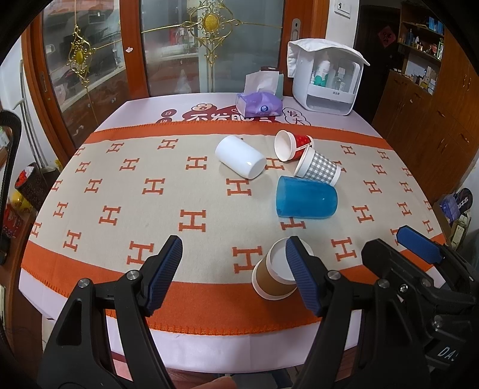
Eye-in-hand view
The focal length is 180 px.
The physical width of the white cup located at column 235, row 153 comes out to 6.1 centimeters.
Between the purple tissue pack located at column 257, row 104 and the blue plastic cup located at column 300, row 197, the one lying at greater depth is the purple tissue pack.
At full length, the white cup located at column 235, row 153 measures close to 10.6 centimeters.
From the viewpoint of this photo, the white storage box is 51.4 centimeters away.
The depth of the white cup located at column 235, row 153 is 36.4 centimeters.
